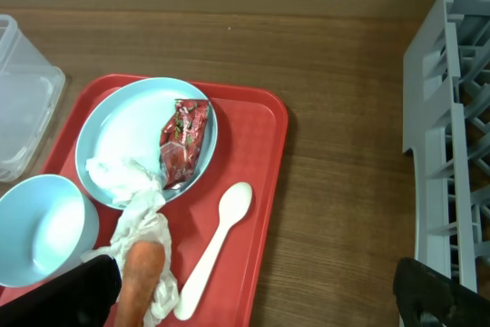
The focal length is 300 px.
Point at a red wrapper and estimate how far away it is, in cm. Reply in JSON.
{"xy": [183, 130], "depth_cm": 36.4}
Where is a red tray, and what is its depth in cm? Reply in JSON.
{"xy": [250, 110], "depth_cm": 38.5}
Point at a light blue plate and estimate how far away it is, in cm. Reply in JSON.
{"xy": [125, 123], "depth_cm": 40.0}
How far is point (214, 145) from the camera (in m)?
0.360
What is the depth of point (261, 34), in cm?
43.9
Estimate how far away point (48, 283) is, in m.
0.071
